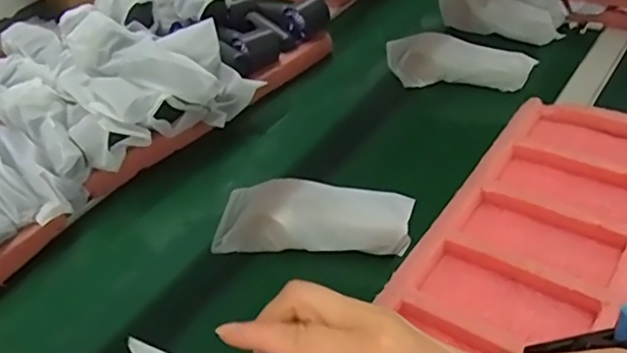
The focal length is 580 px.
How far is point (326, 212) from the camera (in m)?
0.57
